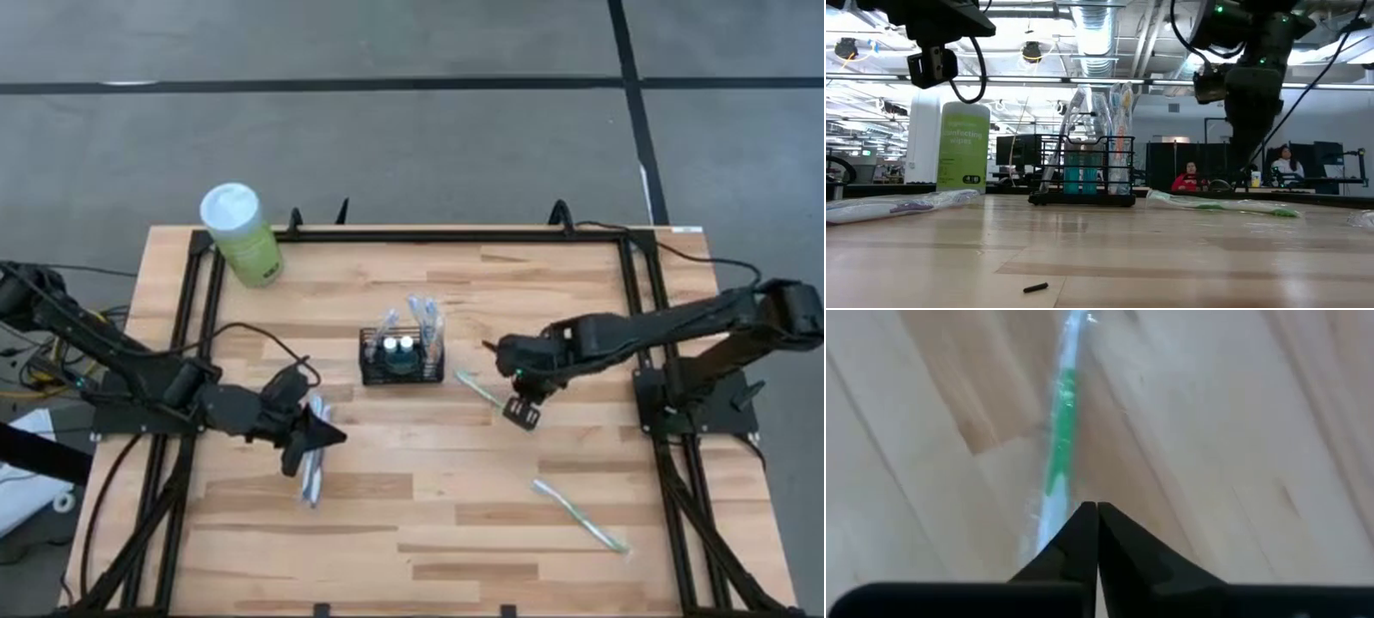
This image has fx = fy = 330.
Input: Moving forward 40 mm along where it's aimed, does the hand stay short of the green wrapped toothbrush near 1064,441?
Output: yes
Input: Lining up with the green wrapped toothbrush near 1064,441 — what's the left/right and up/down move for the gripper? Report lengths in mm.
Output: left 11 mm; up 6 mm
